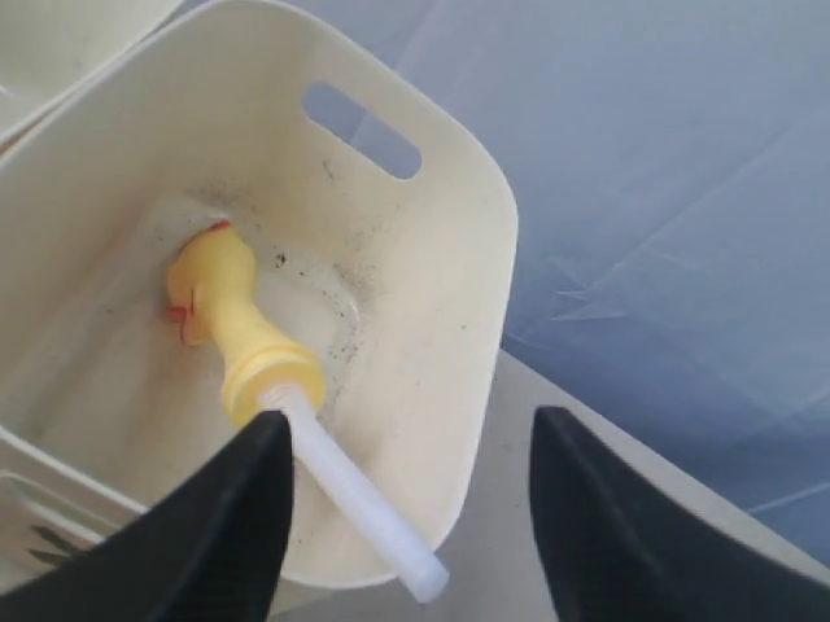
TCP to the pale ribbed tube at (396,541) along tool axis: 2.1 inches
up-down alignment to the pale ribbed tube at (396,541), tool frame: down: 2.7 inches
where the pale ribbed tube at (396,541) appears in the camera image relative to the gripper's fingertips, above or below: below
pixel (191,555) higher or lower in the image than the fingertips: lower
